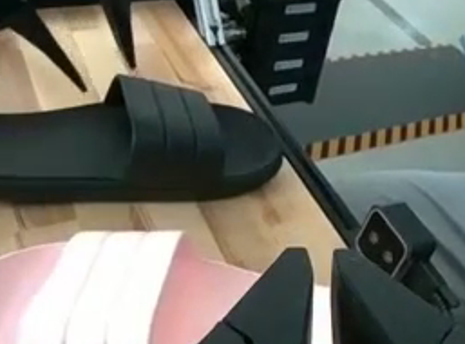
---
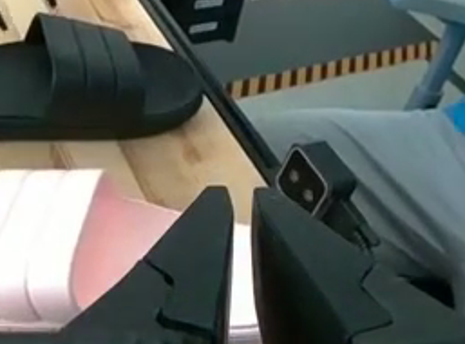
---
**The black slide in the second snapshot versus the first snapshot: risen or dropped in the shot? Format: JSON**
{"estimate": "risen"}

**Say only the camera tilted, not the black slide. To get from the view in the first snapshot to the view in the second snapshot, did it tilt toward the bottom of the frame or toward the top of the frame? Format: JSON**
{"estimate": "toward the bottom of the frame"}

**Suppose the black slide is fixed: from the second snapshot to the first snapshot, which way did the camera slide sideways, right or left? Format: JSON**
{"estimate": "left"}

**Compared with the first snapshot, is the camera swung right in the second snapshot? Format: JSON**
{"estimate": "yes"}

